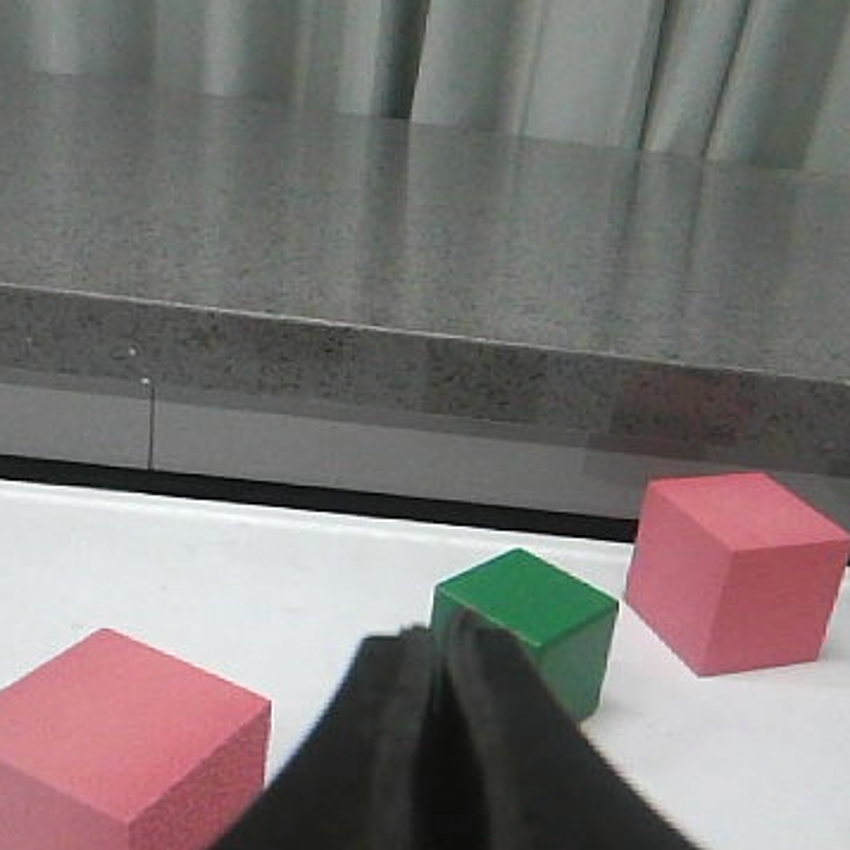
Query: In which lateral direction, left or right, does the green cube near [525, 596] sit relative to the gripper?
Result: Confirmed: right.
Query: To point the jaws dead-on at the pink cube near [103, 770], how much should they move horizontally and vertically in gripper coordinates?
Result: Move the gripper 8.0 cm left and 10.8 cm down.
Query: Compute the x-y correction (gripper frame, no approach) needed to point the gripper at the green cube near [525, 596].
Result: Move 3.6 cm right and 12.6 cm down.
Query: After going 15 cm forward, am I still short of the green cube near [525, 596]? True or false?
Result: true
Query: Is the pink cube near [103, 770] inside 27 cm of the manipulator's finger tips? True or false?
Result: true
